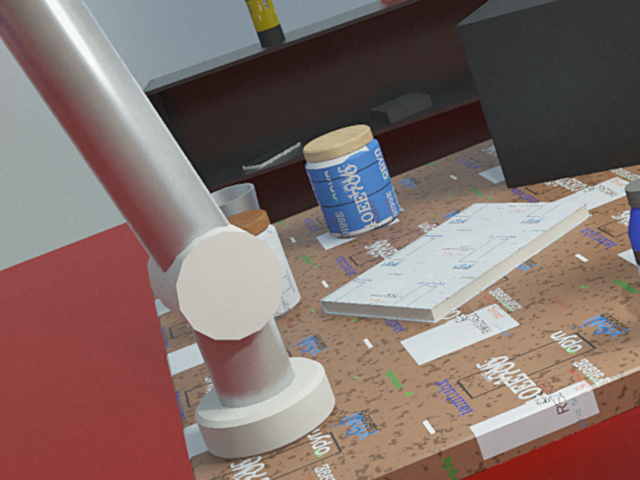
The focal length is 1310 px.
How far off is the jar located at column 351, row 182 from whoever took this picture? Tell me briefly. 1.47 m, roughly.
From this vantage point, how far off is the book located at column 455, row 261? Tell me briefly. The depth is 1.25 m.
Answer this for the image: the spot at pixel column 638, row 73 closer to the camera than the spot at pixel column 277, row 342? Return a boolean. False
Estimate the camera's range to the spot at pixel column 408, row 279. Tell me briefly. It's 1.25 m away.
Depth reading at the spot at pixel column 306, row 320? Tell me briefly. Somewhere near 1.28 m.
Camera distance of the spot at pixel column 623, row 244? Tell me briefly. About 1.19 m from the camera.
